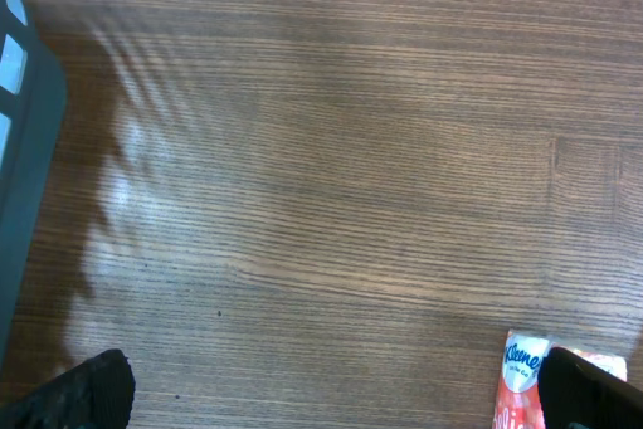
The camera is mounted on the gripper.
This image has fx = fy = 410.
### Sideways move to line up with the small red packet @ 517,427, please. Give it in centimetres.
7.7 cm to the right.

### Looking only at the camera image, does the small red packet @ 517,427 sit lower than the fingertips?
Yes.

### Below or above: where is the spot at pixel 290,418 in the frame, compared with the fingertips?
Below.

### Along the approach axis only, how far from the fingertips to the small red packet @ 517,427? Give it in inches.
1.9 in.

